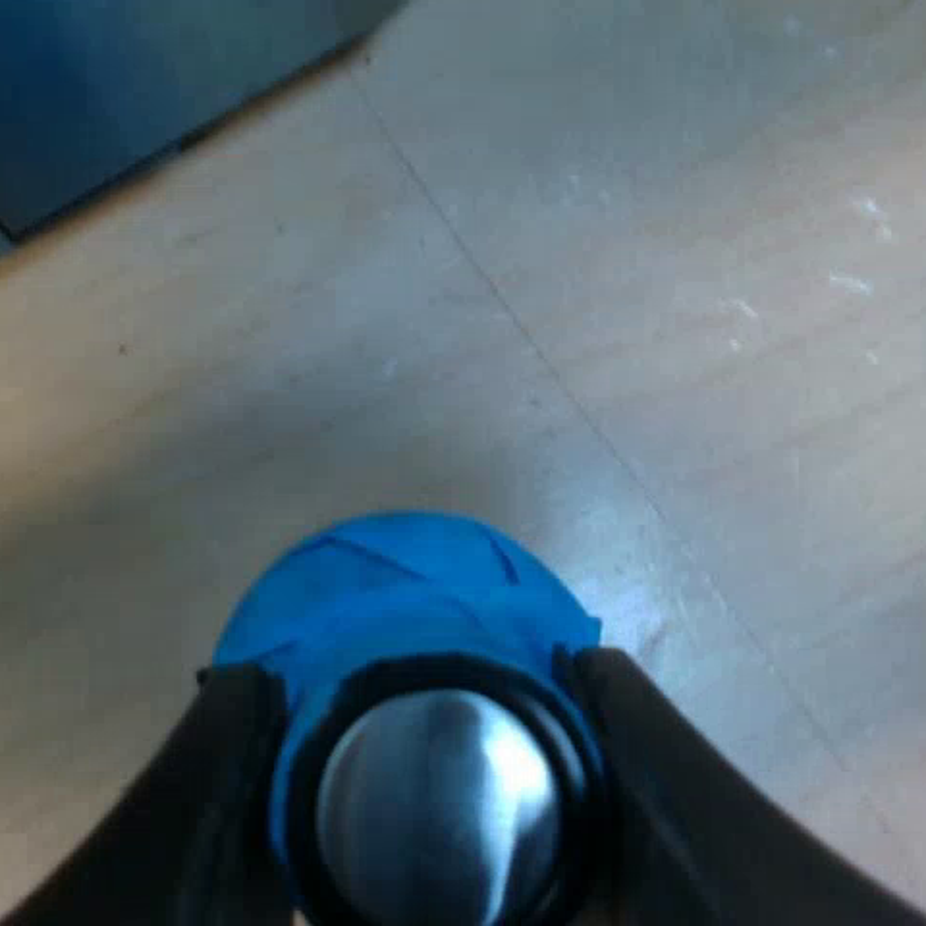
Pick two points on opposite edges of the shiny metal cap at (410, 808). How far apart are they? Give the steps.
Real span: about 1.8 cm
Edges: (317, 808), (560, 808)
Apparent span = 560 - 317 = 243 px
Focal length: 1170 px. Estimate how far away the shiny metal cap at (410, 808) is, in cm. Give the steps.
Depth = focal length * real span / apparent span = 1170 * 1.8 / 243 = 8.7 cm
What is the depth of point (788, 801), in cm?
15.8
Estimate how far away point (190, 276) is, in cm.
15.6
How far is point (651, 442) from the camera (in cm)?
15.9
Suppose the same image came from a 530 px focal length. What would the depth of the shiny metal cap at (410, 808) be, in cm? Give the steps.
Depth = focal length * real span / apparent span = 530 * 1.8 / 243 = 3.9 cm
